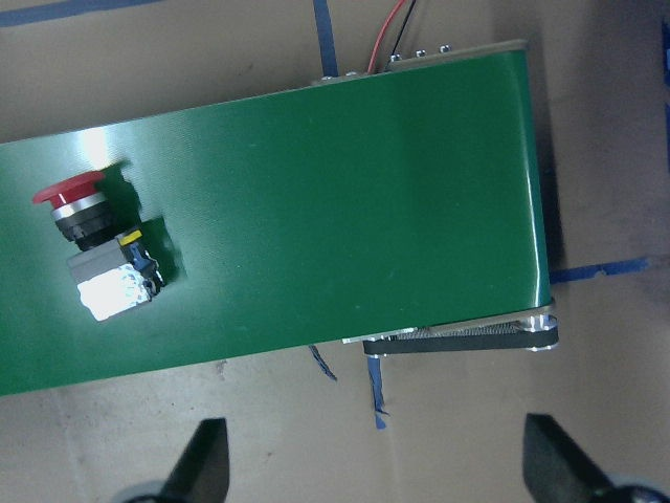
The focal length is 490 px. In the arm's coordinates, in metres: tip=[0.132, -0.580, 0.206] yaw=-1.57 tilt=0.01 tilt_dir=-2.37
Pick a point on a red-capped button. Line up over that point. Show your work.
Red-capped button: pixel (77, 188)
Spot straight below the gripper: (355, 319)
Gap right in the picture ≈ -0.153 m
Gap up in the picture ≈ 0.083 m
Picture right, in the arm's axes = (cos(yaw), sin(yaw)) = (cos(-1.57), sin(-1.57)) = (0.001, -1.000)
Picture up, in the arm's axes = (-sin(yaw), cos(yaw)) = (1.000, 0.001)
Move = gap right · picture right + gap up · picture up = -0.153 · (0.001, -1.000) + 0.083 · (1.000, 0.001) = (0.083, 0.153) m
Target = tip + move = (0.132, -0.580) + (0.083, 0.153) = (0.215, -0.427) m
Length of the move = √(0.083² + 0.153²) = 0.174 m
Lined up already (within 0.02 m)? 0.174 ≥ 0.02, so no
